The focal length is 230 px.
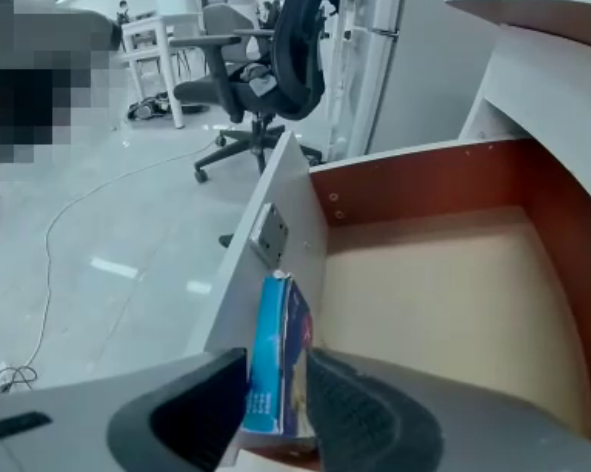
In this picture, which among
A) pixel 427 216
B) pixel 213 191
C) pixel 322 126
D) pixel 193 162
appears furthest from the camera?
pixel 322 126

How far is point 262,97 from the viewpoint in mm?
721

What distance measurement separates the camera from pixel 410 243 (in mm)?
274

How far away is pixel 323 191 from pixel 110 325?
78.2cm

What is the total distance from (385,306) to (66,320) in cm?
97.8

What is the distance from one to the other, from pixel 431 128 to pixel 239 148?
2.792 ft

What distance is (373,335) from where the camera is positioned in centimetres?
22.1

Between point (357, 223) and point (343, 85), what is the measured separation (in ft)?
2.872

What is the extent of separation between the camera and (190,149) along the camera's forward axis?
4.193ft

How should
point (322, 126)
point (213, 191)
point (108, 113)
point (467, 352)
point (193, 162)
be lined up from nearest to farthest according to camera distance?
point (467, 352)
point (213, 191)
point (193, 162)
point (322, 126)
point (108, 113)

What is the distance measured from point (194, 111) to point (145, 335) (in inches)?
69.20

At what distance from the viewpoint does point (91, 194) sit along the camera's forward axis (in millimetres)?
987

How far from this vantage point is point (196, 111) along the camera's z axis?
1.673 meters

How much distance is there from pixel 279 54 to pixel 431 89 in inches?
19.14

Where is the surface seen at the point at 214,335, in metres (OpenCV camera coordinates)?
(-0.043, 0.054, 0.113)

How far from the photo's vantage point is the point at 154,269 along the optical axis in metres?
0.741

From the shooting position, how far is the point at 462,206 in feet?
0.865

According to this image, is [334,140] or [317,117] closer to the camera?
[334,140]

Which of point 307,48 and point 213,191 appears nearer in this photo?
point 307,48

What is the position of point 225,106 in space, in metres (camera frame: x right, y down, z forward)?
(-0.247, -0.470, 0.751)

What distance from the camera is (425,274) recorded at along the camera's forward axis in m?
0.241

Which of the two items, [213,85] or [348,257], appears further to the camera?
[213,85]

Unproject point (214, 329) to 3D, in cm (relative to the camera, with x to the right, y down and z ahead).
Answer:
(-4.3, 5.0, 11.4)
